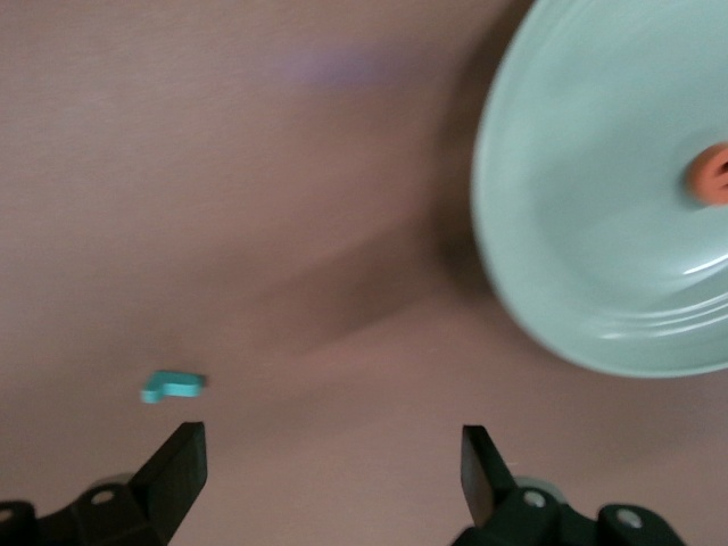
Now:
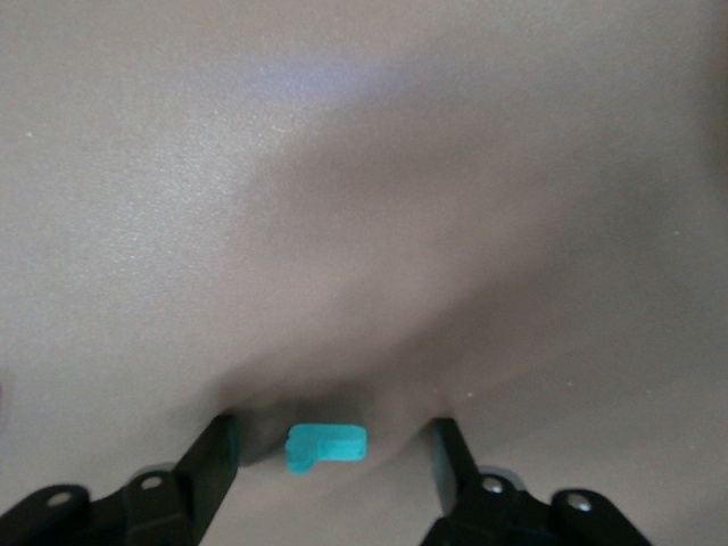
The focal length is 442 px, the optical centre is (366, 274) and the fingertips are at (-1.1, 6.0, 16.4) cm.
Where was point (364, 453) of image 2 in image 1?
[199, 393]
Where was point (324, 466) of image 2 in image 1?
[171, 399]
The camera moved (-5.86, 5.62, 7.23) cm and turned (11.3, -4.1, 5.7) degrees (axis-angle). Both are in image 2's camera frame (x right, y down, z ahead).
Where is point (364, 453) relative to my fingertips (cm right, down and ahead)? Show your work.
In image 1: (199, 393)
Lens distortion: small
With the camera's turn undone = (199, 393) rotated by (-11.3, 4.1, -5.7) degrees = (240, 505)
Parallax in x = 240 - 364 = -124 px
Pixels from centre = 240 - 366 = -126 px
Depth = (focal length · move right - pixels from centre · move ahead) / parallax = (442 · (-5.86) - (-126) · 7.23) / (-124) = (-2590.12 - (-910.98)) / (-124) = -1679.14 / (-124) = 13.5 cm
Right of the camera = (x - centre x) · depth / focal length = (364 - 366) · 13.5 / 442 = -0.1 cm
Down from the camera = (y - centre y) · depth / focal length = (453 - 274) · 13.5 / 442 = 5.5 cm
Offset = (right, down, depth) - fingertips = (-0.1, 5.5, 13.5) - (-1.1, 6.0, 16.4) = (1.0, -0.5, -2.9) cm
Would closing now pinch that exact spot? maybe
